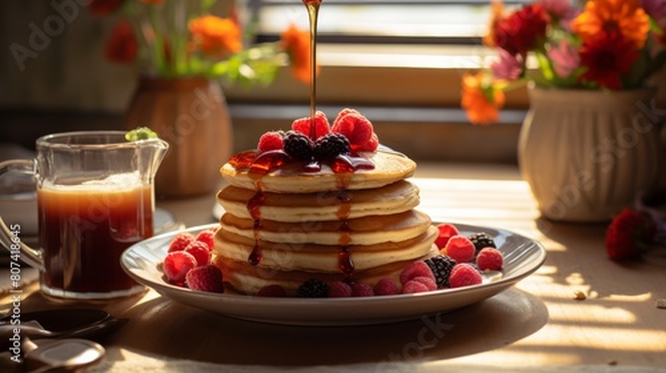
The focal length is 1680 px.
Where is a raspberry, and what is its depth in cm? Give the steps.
Location: (353, 128)
Opposite edges: (338, 115), (369, 140)
Size in the image = sqrt((369 - 338)**2 + (140 - 115)**2) = 40 px
Real size ~ 2.6 cm
Distance from the camera = focal length * real size / size in the image = 1680 * 2.6 / 40 = 109.2 cm
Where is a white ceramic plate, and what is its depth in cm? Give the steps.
Location: (336, 308)
Opposite edges: (136, 280), (544, 260)
Size in the image = sqrt((544 - 136)**2 + (280 - 260)**2) = 408 px
Real size ~ 25.0 cm
Distance from the camera = focal length * real size / size in the image = 1680 * 25.0 / 408 = 102.9 cm
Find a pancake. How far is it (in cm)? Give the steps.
Location: (321, 253)
Opposite edges: (217, 253), (428, 251)
Size in the image = sqrt((428 - 217)**2 + (253 - 251)**2) = 211 px
Real size ~ 13.3 cm
Distance from the camera = focal length * real size / size in the image = 1680 * 13.3 / 211 = 105.9 cm
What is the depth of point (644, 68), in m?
1.441
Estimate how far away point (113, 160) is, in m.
1.167
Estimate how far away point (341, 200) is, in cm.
106.0
